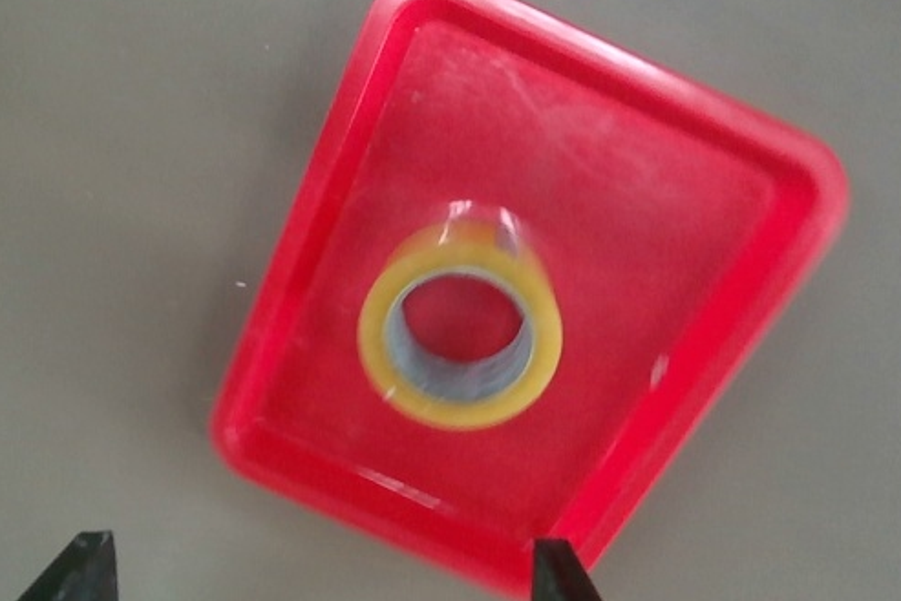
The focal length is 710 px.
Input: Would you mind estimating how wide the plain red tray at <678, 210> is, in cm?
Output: 26.3 centimetres wide.
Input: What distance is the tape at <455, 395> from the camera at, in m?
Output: I'd estimate 0.412 metres.
